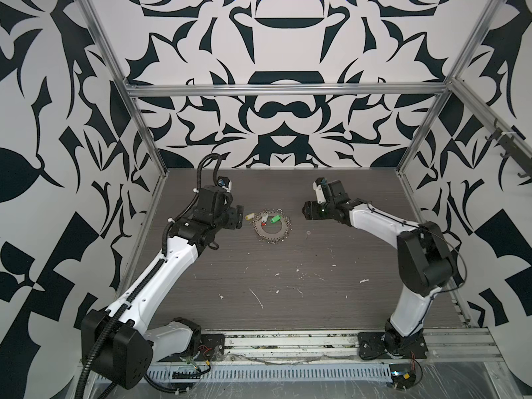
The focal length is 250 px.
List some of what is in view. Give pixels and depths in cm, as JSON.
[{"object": "small green circuit board", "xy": [403, 374], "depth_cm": 71.9}]
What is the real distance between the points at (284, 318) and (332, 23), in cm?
95.4
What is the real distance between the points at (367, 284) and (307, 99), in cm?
73.3
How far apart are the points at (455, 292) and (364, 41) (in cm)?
93.5
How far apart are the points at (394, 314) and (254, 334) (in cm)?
41.5
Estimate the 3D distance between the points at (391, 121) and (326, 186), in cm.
54.4
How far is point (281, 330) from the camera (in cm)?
80.2
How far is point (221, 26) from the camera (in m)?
0.80
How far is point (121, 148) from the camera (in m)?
0.96
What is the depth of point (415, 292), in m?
0.52
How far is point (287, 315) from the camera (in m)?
0.82
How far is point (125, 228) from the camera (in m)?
0.96
